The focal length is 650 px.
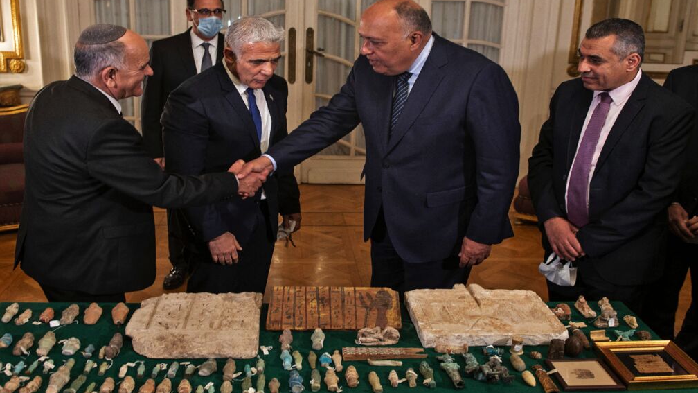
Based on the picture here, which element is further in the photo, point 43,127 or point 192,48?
point 192,48

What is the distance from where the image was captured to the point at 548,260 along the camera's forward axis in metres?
2.84

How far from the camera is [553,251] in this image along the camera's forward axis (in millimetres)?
2807

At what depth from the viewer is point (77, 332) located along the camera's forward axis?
206 cm

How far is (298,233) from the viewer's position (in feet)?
18.4

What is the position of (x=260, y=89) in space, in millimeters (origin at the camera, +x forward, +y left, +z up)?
(2872, 392, 469)

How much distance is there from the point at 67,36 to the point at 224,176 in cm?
503

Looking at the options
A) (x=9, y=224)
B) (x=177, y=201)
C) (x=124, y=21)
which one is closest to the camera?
(x=177, y=201)

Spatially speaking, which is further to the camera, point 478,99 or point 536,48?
point 536,48

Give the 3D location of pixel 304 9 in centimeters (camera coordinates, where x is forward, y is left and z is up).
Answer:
(678, 46, 194)

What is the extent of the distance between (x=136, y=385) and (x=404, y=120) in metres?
1.40

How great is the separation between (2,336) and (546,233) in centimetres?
211

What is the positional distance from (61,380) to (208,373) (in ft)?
1.27

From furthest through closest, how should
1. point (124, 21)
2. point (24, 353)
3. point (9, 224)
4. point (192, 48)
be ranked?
point (124, 21)
point (9, 224)
point (192, 48)
point (24, 353)

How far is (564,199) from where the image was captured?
2.80 meters

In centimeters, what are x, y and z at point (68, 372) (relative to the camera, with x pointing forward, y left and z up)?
(180, 78, -49)

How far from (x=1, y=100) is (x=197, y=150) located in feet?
15.1

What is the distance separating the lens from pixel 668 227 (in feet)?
10.4

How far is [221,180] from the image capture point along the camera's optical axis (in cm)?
252

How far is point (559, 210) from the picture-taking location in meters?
2.82

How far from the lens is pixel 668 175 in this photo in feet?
8.43

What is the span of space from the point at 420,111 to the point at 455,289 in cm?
71

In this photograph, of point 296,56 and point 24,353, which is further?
point 296,56
